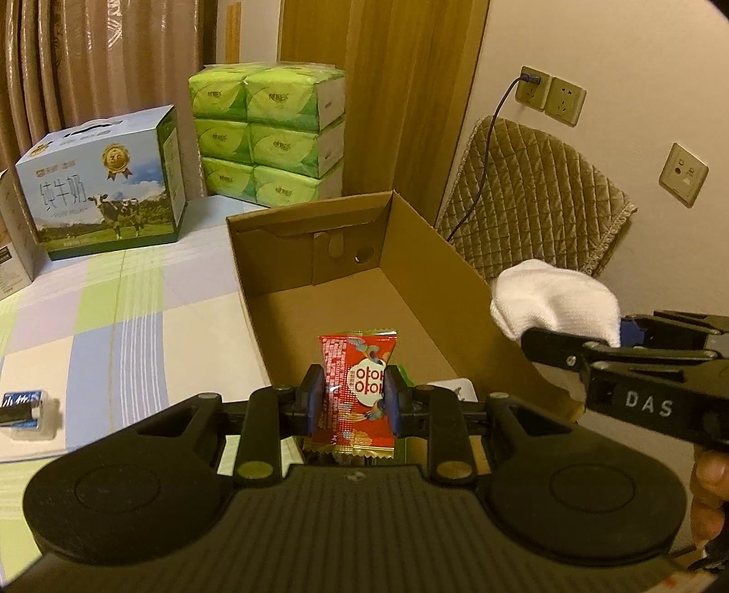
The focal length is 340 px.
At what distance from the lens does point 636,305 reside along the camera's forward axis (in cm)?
51.9

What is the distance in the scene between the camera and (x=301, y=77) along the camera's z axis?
1.315ft

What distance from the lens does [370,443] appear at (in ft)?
0.451

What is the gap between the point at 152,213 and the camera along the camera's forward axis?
1.465ft

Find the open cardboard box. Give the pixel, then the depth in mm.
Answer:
(438,278), 377 mm

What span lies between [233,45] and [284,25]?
37.2 centimetres

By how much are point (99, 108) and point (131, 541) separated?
4.753 ft

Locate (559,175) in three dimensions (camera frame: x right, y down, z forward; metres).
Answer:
(0.403, -0.228, 0.561)

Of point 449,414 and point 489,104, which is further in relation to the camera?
point 489,104

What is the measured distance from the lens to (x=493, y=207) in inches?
28.40

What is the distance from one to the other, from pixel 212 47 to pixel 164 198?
3.224 feet

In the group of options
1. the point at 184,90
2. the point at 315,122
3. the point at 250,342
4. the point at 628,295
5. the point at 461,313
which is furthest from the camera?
the point at 184,90

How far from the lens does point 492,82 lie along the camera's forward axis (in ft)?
2.191

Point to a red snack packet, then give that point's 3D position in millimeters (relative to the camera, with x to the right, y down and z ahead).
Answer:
(357, 388), at (1, 43, 147)

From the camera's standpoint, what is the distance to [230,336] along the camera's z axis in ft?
1.272

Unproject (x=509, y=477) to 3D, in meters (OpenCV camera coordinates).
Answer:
(0.030, 0.037, 0.054)

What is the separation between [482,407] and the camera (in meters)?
0.096

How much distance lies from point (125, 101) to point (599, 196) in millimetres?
1450

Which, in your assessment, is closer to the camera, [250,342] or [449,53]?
[250,342]
